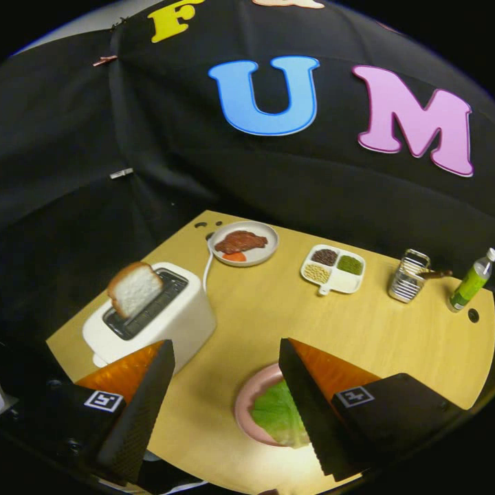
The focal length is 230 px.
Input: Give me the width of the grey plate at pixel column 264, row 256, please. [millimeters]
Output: about 209 millimeters
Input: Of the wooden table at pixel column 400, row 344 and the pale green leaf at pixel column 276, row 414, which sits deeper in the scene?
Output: the wooden table
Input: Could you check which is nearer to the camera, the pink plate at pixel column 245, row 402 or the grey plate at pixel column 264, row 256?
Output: the pink plate
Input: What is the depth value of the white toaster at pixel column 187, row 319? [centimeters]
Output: about 34 centimeters
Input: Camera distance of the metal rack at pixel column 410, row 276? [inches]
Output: about 16 inches
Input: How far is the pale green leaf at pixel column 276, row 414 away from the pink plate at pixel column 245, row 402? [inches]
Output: about 2 inches
